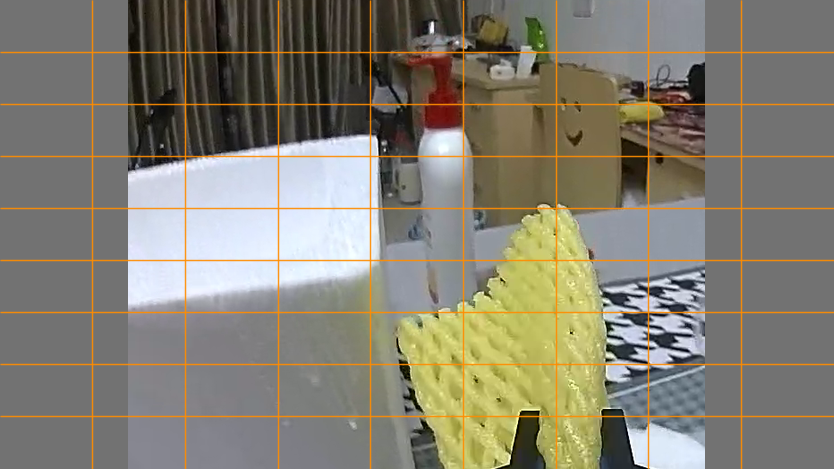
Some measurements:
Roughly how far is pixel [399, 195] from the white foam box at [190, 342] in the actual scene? Approx. 287.7 cm
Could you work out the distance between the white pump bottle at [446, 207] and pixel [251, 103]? Approx. 355.3 cm
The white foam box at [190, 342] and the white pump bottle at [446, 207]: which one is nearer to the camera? The white foam box
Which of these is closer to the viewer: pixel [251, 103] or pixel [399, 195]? Pixel [399, 195]
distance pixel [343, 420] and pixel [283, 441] Approx. 2.3 cm
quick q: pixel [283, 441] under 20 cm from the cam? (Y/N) Y
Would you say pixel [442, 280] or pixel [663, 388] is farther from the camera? Pixel [442, 280]
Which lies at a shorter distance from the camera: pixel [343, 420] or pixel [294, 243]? Pixel [343, 420]
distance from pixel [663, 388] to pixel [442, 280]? Approx. 17.8 cm
